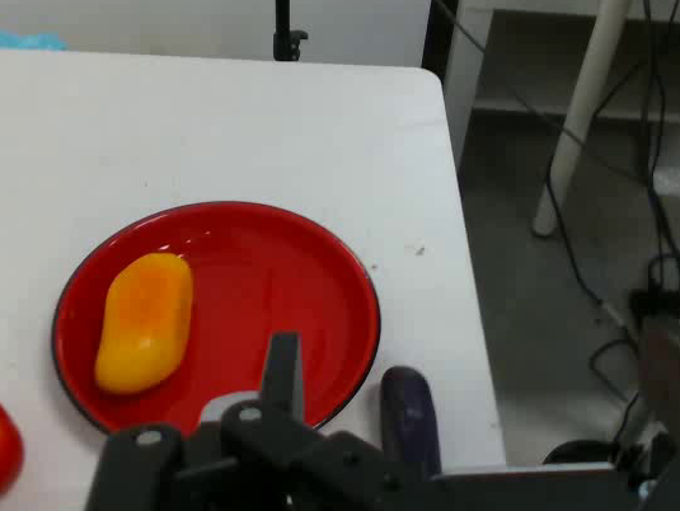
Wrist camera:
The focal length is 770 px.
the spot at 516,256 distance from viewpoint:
1758 millimetres
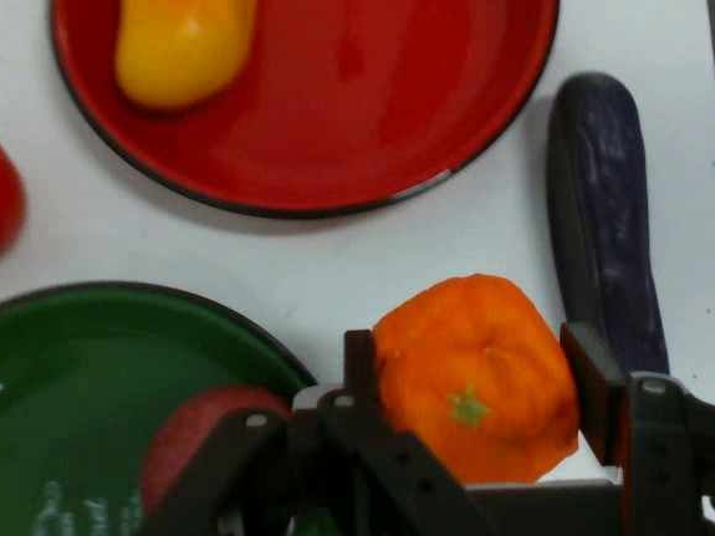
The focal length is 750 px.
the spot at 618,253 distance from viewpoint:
318 millimetres
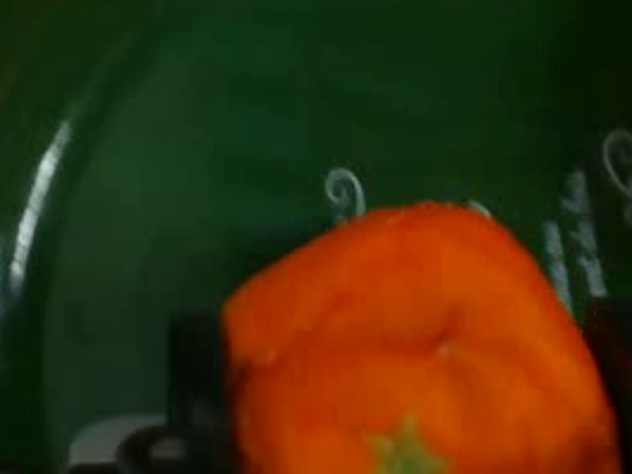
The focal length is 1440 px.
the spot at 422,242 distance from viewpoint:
193 millimetres
